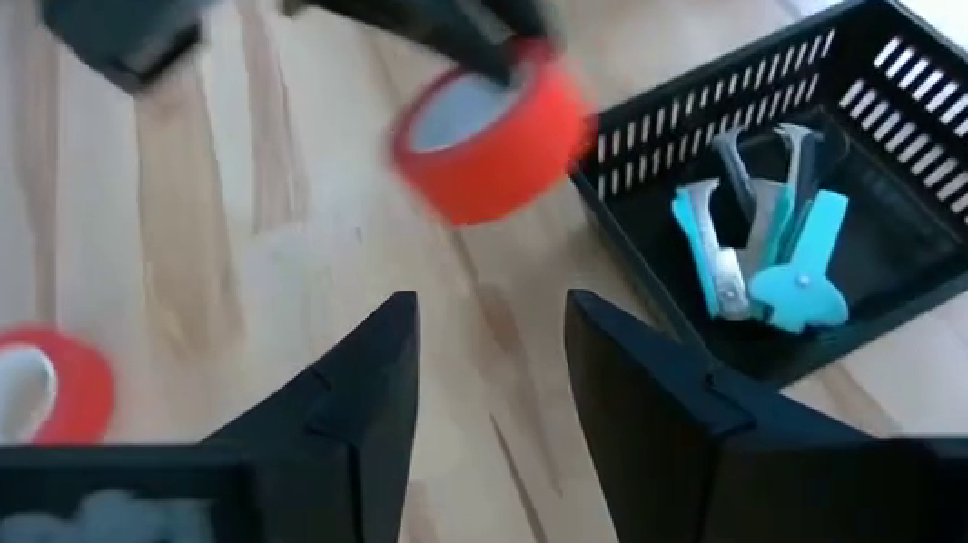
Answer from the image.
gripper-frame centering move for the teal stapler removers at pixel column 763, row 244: 4.2 in right / 1.2 in down
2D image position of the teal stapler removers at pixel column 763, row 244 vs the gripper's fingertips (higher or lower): higher
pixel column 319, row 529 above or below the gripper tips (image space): below
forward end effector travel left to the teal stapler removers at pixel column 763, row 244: 4.3 in
